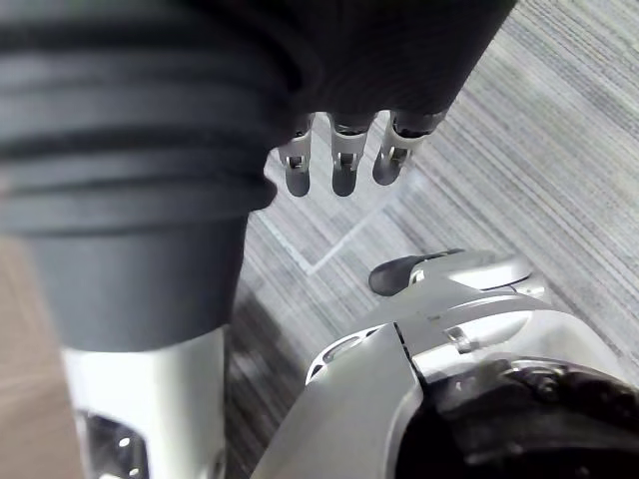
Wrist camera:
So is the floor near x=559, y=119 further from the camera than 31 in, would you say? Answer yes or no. No.
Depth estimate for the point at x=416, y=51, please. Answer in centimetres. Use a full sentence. The point at x=416, y=51 appears at a camera distance of 7.3 cm.
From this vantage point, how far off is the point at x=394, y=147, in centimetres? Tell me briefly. The point at x=394, y=147 sits 15.5 cm from the camera.
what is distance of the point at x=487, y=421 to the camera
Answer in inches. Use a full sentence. The camera is separated from the point at x=487, y=421 by 3.5 in.
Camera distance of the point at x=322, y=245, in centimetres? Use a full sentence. The point at x=322, y=245 appears at a camera distance of 60.2 cm.
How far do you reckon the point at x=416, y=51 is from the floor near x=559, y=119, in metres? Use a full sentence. In the real scene, the point at x=416, y=51 and the floor near x=559, y=119 are separated by 0.596 m, point to point.
